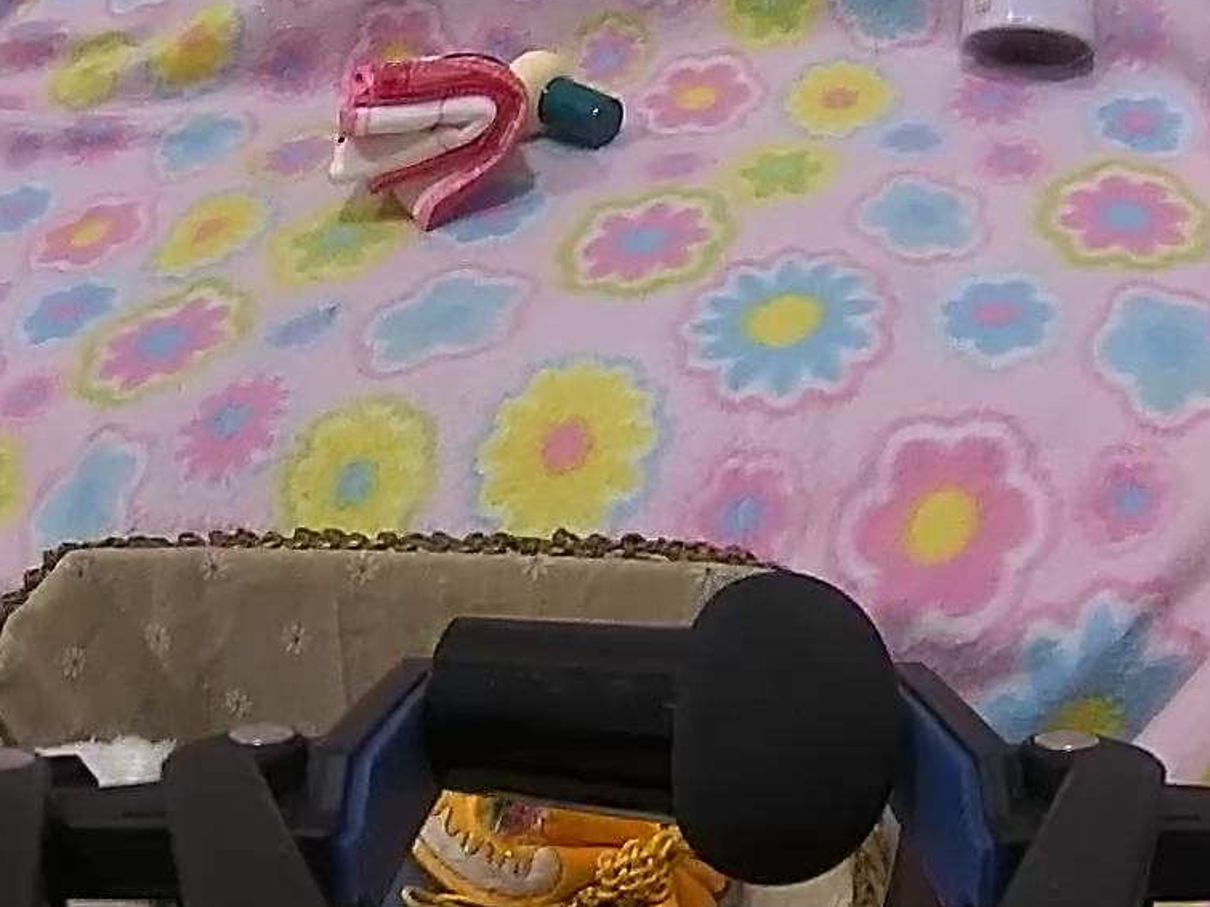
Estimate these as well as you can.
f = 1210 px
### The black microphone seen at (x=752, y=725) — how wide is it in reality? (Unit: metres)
roughly 0.023 m

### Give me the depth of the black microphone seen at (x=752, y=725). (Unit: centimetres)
roughly 11.7 cm

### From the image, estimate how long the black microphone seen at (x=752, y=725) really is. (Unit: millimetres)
roughly 33 mm

